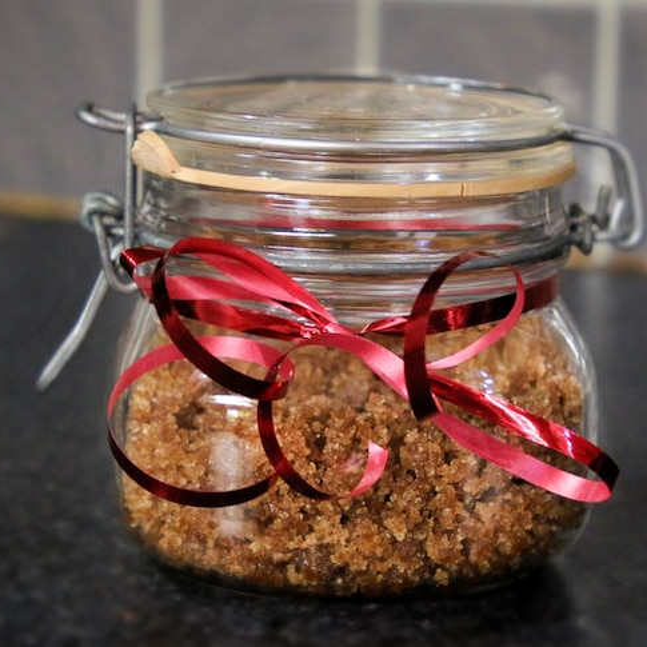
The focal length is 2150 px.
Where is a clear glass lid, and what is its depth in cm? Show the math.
Location: (359, 112)
Opposite edges: (147, 104), (563, 120)
Size in pixels = √((563 - 147)² + (120 - 104)²) = 416 px
True size ≈ 9.3 cm
Depth = focal length · true size / size in pixels = 2150 · 9.3 / 416 = 48.1 cm
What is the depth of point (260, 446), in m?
0.46
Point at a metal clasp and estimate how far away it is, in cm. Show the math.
Location: (106, 236)
Opposite edges: (44, 388), (132, 103)
Size in pixels = √((132 - 44)² + (388 - 103)²) = 298 px
True size ≈ 6.8 cm
Depth = focal length · true size / size in pixels = 2150 · 6.8 / 298 = 49.1 cm
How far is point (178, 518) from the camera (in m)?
0.48
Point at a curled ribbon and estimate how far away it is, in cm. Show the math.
Location: (340, 338)
Opposite edges: (124, 266), (616, 466)
Size in pixels = √((616 - 124)² + (466 - 266)²) = 531 px
True size ≈ 11.4 cm
Depth = focal length · true size / size in pixels = 2150 · 11.4 / 531 = 46.2 cm
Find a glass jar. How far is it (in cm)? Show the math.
Location: (352, 332)
Opposite edges: (304, 76), (404, 592)
Size in pixels = √((404 - 304)² + (592 - 76)²) = 526 px
True size ≈ 11.5 cm
Depth = focal length · true size / size in pixels = 2150 · 11.5 / 526 = 47.0 cm
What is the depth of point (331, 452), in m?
0.46
